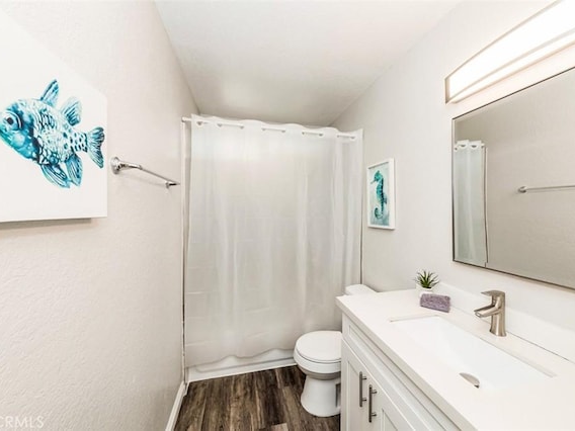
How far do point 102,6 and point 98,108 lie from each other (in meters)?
0.34

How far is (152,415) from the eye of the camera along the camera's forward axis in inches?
46.3

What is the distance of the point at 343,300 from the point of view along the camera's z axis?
3.95 ft

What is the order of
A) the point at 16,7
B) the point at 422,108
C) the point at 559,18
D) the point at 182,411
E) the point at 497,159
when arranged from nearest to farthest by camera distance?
the point at 16,7, the point at 559,18, the point at 497,159, the point at 422,108, the point at 182,411

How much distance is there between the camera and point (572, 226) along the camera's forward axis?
71 centimetres

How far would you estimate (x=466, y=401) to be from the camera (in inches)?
21.6

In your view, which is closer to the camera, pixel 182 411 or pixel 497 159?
pixel 497 159

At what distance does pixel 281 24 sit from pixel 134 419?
1.96 meters

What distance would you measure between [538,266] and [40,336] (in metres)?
1.47

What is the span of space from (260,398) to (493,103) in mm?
2190

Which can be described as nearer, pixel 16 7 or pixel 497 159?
pixel 16 7

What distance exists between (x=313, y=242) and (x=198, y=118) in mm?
1297

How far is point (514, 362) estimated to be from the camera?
2.45 ft

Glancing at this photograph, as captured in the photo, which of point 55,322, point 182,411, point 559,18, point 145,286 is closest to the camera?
point 55,322

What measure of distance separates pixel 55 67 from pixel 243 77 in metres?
1.43

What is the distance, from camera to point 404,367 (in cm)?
71

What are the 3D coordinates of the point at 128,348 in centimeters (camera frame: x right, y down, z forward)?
(-60, 50, 93)

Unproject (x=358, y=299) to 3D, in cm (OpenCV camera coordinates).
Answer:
(38, 44, 120)

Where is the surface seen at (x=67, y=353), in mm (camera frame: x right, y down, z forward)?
(-544, 344, 625)

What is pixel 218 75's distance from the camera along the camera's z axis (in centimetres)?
176

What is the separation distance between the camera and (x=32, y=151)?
0.49 metres

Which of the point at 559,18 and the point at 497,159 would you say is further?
the point at 497,159

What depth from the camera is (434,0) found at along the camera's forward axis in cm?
109
